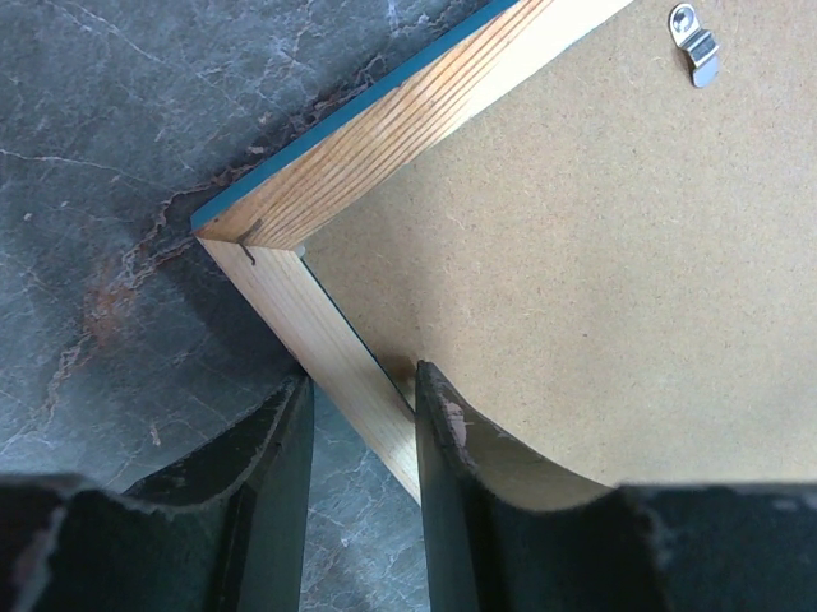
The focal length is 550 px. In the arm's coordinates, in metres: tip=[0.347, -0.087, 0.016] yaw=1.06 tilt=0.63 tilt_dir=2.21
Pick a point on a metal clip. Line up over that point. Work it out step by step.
Metal clip: pixel (695, 41)
Spot straight below the gripper: (364, 376)
Gap right in the image ≈ 0.088 m
Gap up in the image ≈ 0.085 m
Image right, in the arm's axes = (cos(yaw), sin(yaw)) = (cos(1.06), sin(1.06)) = (0.489, 0.872)
Image up, in the arm's axes = (-sin(yaw), cos(yaw)) = (-0.872, 0.489)
Move = gap right × image right + gap up × image up = 0.088 × (0.489, 0.872) + 0.085 × (-0.872, 0.489) = (-0.031, 0.118) m
New position = tip + move = (0.347, -0.087) + (-0.031, 0.118) = (0.316, 0.031) m
Distance to move = √((-0.031)² + 0.118²) = 0.122 m
Lined up already (within 0.02 m)? 0.122 ≥ 0.02, so no
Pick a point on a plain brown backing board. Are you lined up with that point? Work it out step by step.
Plain brown backing board: pixel (627, 254)
Spot straight below the gripper: (364, 376)
Gap right in the image ≈ 0.079 m
Gap up in the image ≈ 0.029 m
Image right, in the arm's axes = (cos(yaw), sin(yaw)) = (cos(1.06), sin(1.06)) = (0.489, 0.872)
Image up, in the arm's axes = (-sin(yaw), cos(yaw)) = (-0.872, 0.489)
Move = gap right × image right + gap up × image up = 0.079 × (0.489, 0.872) + 0.029 × (-0.872, 0.489) = (0.013, 0.083) m
New position = tip + move = (0.347, -0.087) + (0.013, 0.083) = (0.360, -0.004) m
Distance to move = √(0.013² + 0.083²) = 0.084 m
Lined up (within 0.02 m)? 0.084 ≥ 0.02, so no
